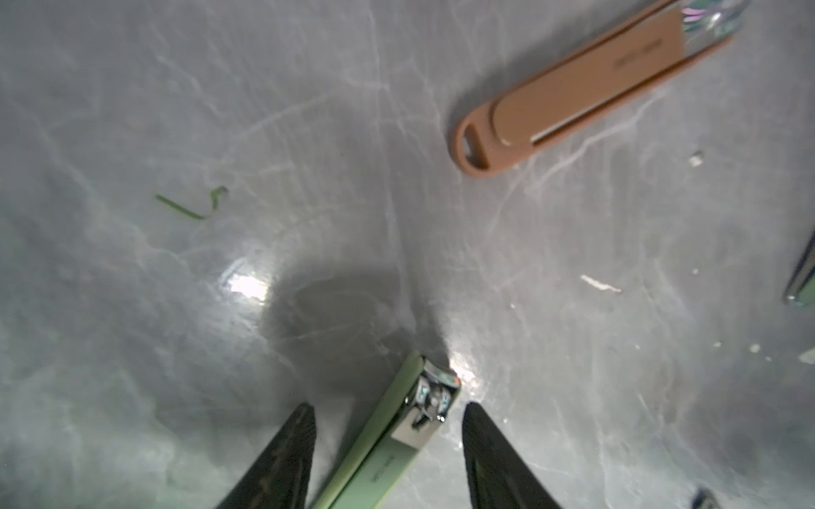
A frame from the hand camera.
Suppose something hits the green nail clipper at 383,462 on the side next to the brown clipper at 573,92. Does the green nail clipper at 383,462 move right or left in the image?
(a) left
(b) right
a
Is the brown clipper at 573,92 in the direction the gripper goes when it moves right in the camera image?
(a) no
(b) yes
b
